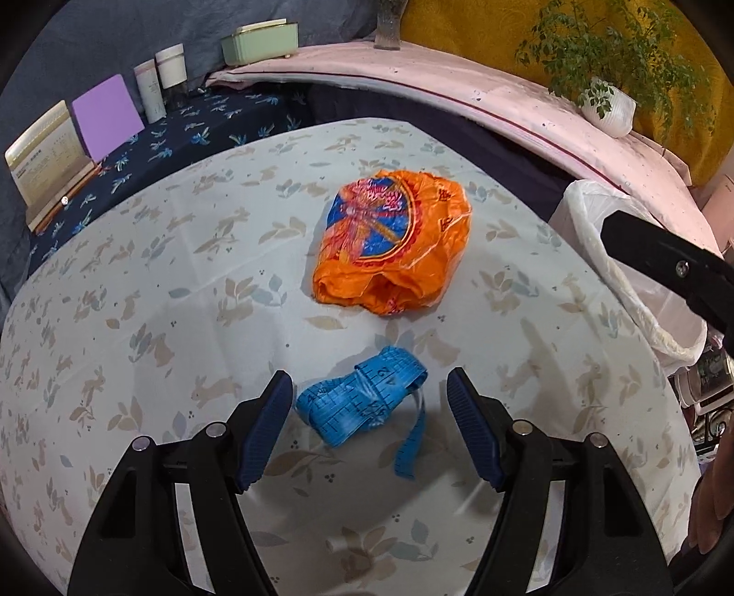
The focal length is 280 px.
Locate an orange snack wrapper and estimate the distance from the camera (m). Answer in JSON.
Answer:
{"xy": [395, 248], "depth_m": 0.168}

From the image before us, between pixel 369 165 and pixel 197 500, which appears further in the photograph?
pixel 369 165

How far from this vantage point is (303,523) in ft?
0.301

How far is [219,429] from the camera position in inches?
2.75

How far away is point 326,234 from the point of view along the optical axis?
15.9cm

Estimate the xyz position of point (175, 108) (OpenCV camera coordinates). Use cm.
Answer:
(-54.5, -53.6, 52.0)

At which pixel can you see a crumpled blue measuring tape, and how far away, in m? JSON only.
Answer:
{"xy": [363, 401], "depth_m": 0.109}

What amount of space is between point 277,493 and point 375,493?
0.144 feet

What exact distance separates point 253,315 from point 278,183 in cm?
12.9

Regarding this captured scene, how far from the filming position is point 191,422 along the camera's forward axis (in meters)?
0.113

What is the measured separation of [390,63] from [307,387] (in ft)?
2.197

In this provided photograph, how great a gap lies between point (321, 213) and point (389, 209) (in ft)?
0.173

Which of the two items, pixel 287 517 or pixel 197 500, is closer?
pixel 197 500

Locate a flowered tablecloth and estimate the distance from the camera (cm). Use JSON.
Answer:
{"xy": [138, 321], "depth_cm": 14.4}

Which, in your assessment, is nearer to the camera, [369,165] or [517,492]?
[517,492]

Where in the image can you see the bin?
[592,220]

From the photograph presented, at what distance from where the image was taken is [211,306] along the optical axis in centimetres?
15.2

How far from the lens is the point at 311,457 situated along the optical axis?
110mm

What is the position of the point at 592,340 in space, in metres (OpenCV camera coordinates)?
(0.151, 0.029, 0.143)

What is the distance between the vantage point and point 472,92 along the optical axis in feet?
1.029

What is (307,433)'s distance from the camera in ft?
0.382
